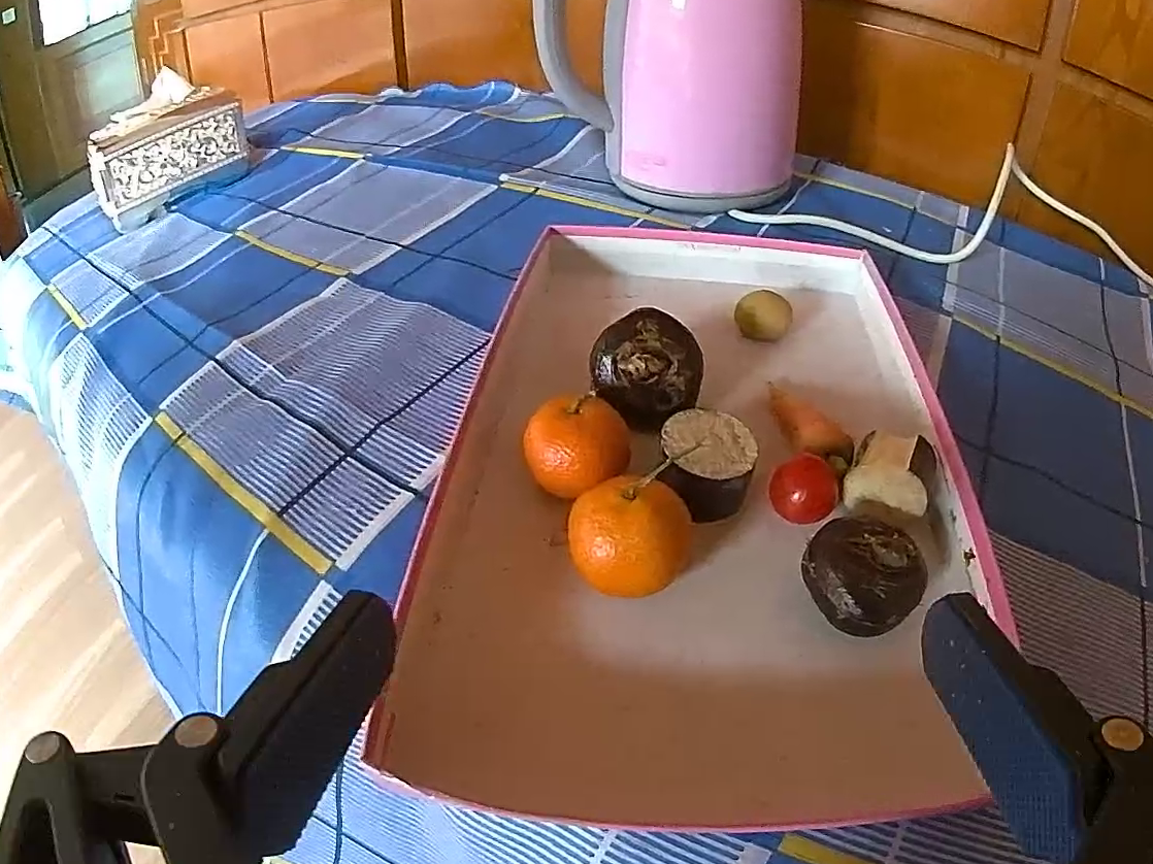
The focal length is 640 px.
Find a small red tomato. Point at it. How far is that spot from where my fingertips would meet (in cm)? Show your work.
Where the fingertips would meet: pixel (655, 574), depth ≈ 13.1 cm
Small red tomato: pixel (804, 490), depth ≈ 22.3 cm
Ahead = object depth - fingertip depth = 22.3 - 13.1 = 9.2 cm
Right of the fingertips ≈ 5.4 cm
Down from the fingertips ≈ -0.6 cm
Distance = sqrt(ahead^2 + right^2 + down^2) = sqrt(9.2^2 + 5.4^2 + (-0.6)^2) = 10.7 cm
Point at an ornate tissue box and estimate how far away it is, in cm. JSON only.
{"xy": [168, 155], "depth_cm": 44.4}
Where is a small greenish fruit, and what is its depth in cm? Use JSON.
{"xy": [763, 314], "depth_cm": 31.4}
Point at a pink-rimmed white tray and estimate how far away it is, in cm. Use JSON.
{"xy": [560, 680], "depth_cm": 18.4}
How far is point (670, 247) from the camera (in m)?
0.355
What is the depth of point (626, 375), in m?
0.251
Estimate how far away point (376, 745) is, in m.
0.142
